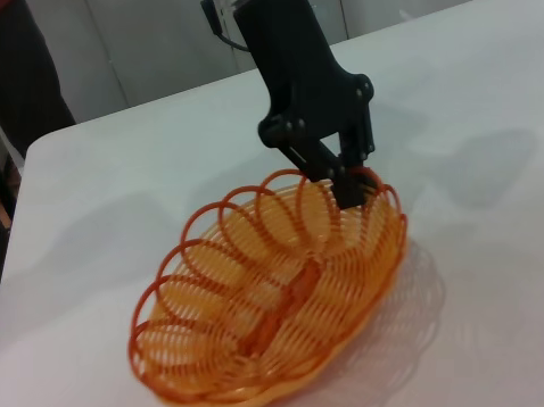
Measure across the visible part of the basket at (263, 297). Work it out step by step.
Physical size ≈ 18.4 cm
Edge pixels: (156, 394), (375, 175)
Size in the image = √((375 − 156)² + (394 − 175)²) = 310 px
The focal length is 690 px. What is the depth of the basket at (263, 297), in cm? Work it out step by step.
Distance from the camera = focal length × physical size / size in the image = 690 × 18.4 / 310 = 41.0 cm
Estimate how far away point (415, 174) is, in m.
0.542
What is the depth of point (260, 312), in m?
0.409
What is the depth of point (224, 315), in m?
0.410
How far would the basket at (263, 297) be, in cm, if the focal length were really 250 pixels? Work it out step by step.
Distance from the camera = focal length × physical size / size in the image = 250 × 18.4 / 310 = 14.8 cm
